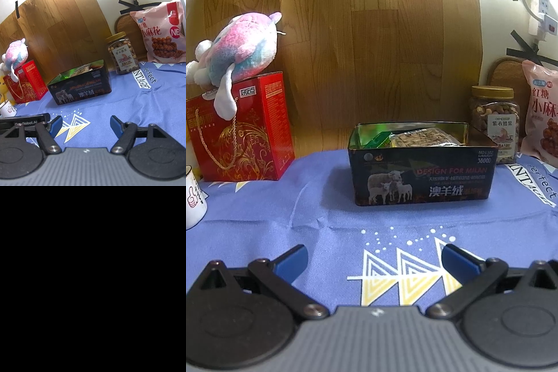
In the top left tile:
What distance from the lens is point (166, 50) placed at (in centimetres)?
30.3

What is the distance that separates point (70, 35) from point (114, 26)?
0.203 m

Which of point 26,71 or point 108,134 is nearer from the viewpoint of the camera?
point 108,134

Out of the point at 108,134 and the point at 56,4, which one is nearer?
the point at 108,134

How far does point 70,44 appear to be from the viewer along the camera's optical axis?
0.463 metres

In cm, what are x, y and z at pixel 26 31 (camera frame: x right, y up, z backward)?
(-34.8, 33.0, -43.0)

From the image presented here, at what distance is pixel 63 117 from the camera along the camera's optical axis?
0.998 ft

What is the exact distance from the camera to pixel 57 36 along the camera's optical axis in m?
0.440

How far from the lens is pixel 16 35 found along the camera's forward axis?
0.438 metres

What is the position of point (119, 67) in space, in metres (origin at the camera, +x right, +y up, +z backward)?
(0.102, 0.096, -0.402)

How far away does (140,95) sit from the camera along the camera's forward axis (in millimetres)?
247

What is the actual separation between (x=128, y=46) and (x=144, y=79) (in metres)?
0.135

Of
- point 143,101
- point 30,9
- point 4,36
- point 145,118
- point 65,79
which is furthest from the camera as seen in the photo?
point 4,36

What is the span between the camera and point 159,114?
18.1 centimetres

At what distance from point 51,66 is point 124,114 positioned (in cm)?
46.2

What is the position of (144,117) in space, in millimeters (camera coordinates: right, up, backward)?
(100, -46, -191)

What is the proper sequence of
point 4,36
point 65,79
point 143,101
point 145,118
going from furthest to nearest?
point 4,36, point 65,79, point 143,101, point 145,118

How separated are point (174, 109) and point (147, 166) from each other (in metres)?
0.199

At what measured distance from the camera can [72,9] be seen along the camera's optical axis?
14.27 inches

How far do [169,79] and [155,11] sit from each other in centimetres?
25.1

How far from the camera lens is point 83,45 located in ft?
1.512

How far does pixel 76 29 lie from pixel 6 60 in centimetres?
36.5
